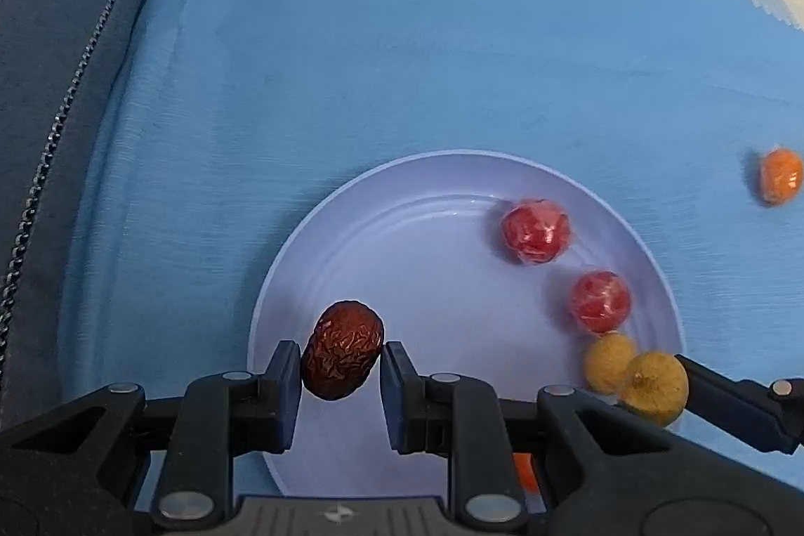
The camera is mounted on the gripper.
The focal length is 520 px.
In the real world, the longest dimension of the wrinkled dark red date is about 3.0 cm.
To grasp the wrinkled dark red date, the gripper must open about 1.9 cm.
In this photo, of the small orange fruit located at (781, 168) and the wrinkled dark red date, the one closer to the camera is the wrinkled dark red date.
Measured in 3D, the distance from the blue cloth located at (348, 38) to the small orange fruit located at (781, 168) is 30.2 cm.
